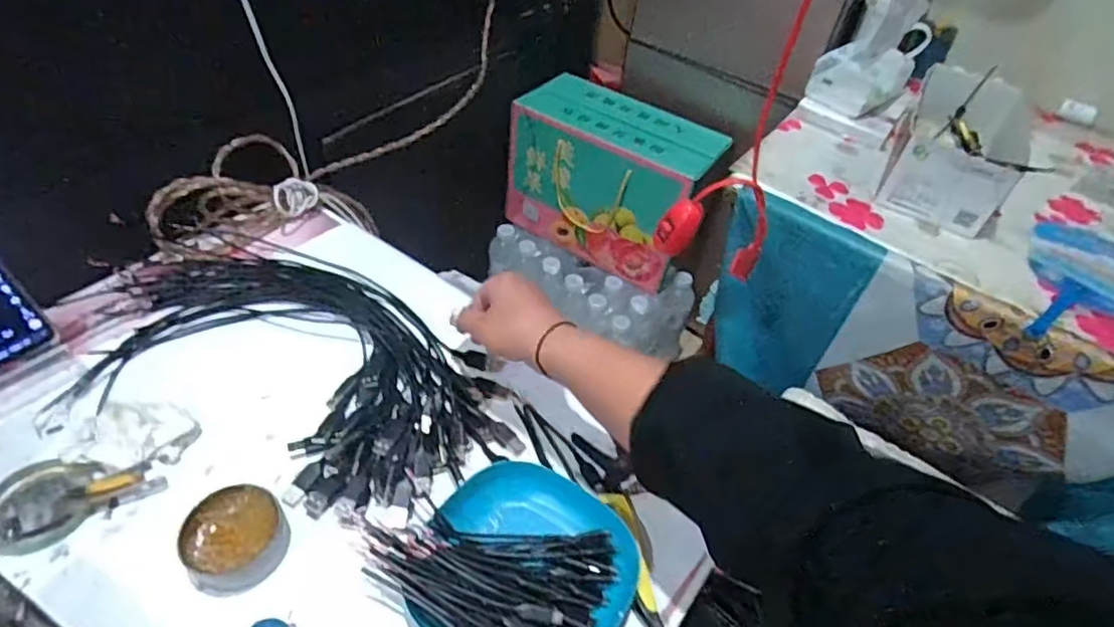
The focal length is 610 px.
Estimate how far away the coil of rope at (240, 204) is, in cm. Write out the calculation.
Edge pixels: (153, 242), (363, 205)
True span ≈ 23.0 cm
Span in pixels = √((363 − 153)² + (242 − 205)²) = 213 px
Depth = focal length × true span / span in pixels = 610 × 23.0 / 213 = 65.9 cm
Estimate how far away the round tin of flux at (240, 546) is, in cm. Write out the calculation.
Edge pixels: (176, 540), (290, 539)
True span ≈ 7.7 cm
Span in pixels = √((290 − 176)² + (540 − 539)²) = 114 px
Depth = focal length × true span / span in pixels = 610 × 7.7 / 114 = 41.2 cm
